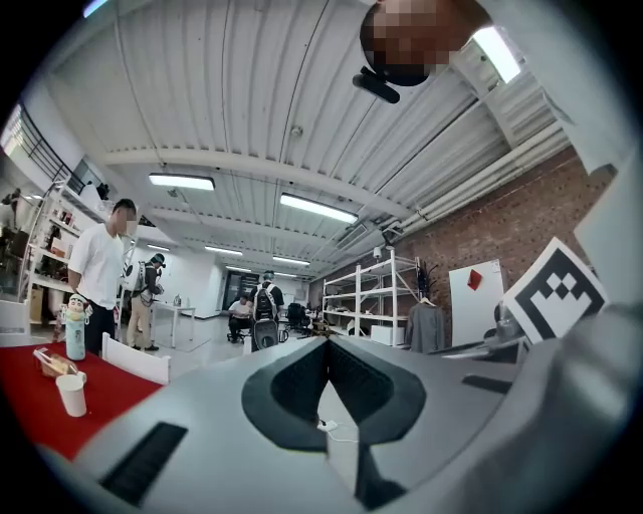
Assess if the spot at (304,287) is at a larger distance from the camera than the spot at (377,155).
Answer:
Yep.
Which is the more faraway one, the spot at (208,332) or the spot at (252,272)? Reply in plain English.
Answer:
The farther one is the spot at (252,272).
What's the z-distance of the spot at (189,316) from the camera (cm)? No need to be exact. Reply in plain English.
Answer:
Estimated at 433 centimetres.
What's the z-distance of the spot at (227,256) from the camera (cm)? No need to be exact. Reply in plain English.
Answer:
Maybe 484 centimetres.
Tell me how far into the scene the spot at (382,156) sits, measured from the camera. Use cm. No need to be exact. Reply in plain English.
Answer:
I'd estimate 159 centimetres.
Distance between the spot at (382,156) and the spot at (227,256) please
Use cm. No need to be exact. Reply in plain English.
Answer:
Looks like 538 centimetres.
